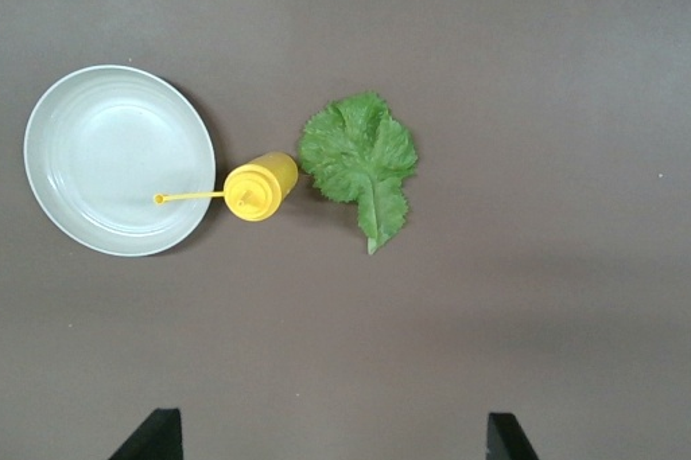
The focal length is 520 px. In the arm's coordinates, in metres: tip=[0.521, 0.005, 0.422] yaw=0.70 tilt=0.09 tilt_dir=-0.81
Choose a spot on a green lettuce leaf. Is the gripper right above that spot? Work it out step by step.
Green lettuce leaf: pixel (357, 152)
Spot straight below the gripper: (357, 213)
Gap right in the picture ≈ 0.001 m
Gap up in the picture ≈ 0.066 m
Picture right, in the arm's axes = (cos(yaw), sin(yaw)) = (cos(0.70), sin(0.70)) = (0.765, 0.644)
Picture up, in the arm's axes = (-sin(yaw), cos(yaw)) = (-0.644, 0.765)
Move = gap right × picture right + gap up × picture up = 0.001 × (0.765, 0.644) + 0.066 × (-0.644, 0.765) = (-0.042, 0.051) m
Target = tip + move = (0.521, 0.005) + (-0.042, 0.051) = (0.479, 0.056) m
Length of the move = √((-0.042)² + 0.051²) = 0.066 m
Lined up (within 0.02 m)? 0.066 ≥ 0.02, so no
